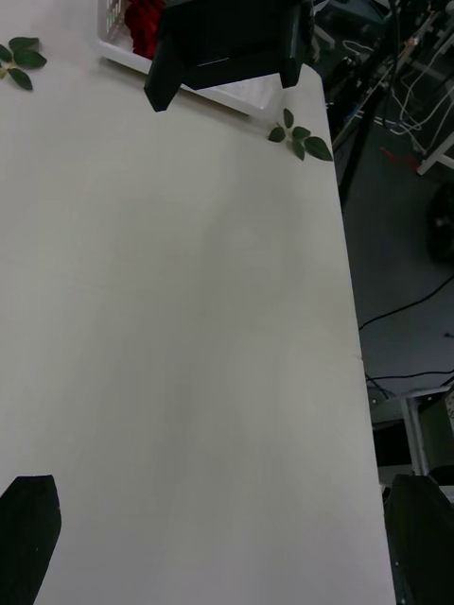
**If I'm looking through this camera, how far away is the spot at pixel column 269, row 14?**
28 cm or so.

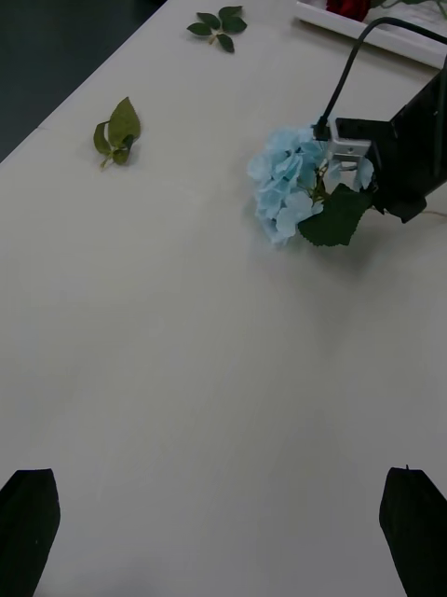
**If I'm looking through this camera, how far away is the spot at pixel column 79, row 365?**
37 cm or so.

